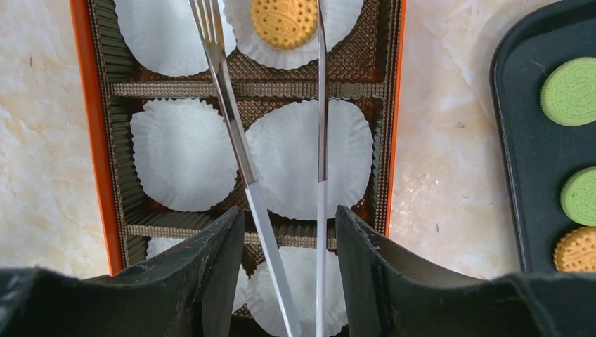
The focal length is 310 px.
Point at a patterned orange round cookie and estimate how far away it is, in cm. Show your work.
Position in the image: (284, 20)
Opposite edges: (253, 24), (317, 24)
Size in pixels = 317 - 253 = 64 px
Physical size ~ 4.5 cm
Distance = focal length * physical size / size in pixels = 310 * 4.5 / 64 = 21.8 cm
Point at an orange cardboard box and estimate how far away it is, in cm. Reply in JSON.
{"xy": [97, 140], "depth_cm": 20.4}
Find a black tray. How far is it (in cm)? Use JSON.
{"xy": [516, 161], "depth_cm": 22.2}
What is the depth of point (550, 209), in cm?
22.7
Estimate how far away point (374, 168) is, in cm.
21.9
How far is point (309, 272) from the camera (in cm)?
25.2
